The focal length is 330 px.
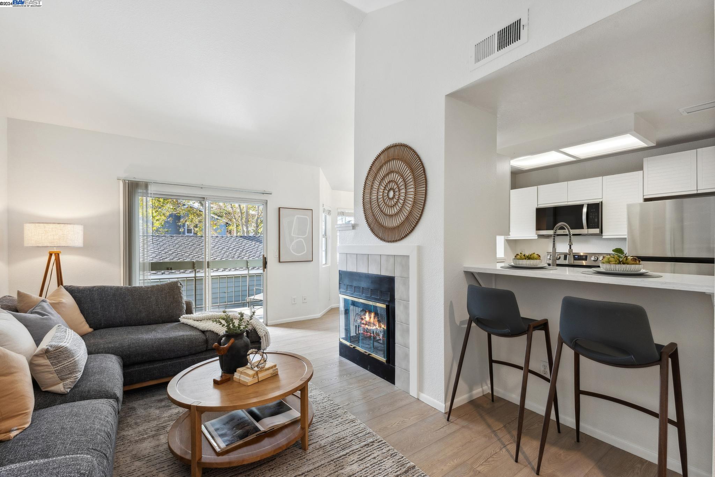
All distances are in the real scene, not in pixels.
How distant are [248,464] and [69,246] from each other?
10.9 ft

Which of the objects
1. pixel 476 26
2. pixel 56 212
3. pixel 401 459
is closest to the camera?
pixel 401 459

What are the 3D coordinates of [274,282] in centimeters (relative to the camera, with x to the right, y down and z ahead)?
(-129, 69, 503)

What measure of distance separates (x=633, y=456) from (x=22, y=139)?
5885 millimetres

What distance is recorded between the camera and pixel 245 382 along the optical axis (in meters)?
1.84

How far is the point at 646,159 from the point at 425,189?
2961 mm

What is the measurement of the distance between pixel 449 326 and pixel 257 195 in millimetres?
3571

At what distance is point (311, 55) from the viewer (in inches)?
134

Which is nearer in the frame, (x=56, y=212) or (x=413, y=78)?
(x=413, y=78)

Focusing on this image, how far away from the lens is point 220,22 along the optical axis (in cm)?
288

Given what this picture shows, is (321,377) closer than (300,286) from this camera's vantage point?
Yes

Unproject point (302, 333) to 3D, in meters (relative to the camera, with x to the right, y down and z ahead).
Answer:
(-0.76, 1.31, 4.49)

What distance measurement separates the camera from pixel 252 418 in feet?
6.45

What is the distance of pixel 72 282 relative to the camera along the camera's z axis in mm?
3693

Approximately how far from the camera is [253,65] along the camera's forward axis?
338cm

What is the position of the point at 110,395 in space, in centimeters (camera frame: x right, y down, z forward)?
(-138, 87, 181)

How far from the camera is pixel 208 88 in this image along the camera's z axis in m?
3.56

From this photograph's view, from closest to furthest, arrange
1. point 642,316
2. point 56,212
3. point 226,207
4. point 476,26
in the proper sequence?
point 642,316
point 476,26
point 56,212
point 226,207

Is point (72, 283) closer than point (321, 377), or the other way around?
point (321, 377)

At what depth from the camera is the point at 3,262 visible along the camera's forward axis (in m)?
3.36

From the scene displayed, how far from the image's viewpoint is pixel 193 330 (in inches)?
114

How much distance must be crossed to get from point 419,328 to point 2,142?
14.8ft

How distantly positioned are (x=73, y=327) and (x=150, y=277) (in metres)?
1.53
